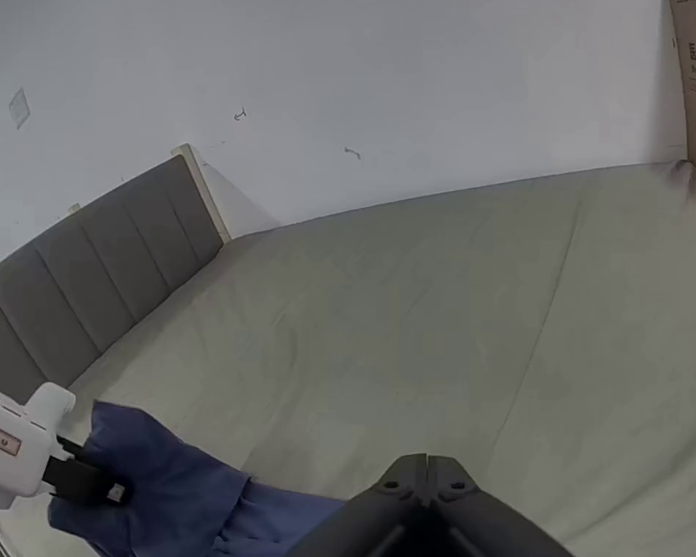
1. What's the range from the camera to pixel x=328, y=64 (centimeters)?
107.7 centimeters
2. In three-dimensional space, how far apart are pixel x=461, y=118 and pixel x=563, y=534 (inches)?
39.1 inches
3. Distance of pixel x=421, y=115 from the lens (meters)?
1.056 meters
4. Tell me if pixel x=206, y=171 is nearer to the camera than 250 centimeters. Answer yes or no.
yes
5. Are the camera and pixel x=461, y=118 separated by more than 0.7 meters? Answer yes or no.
yes
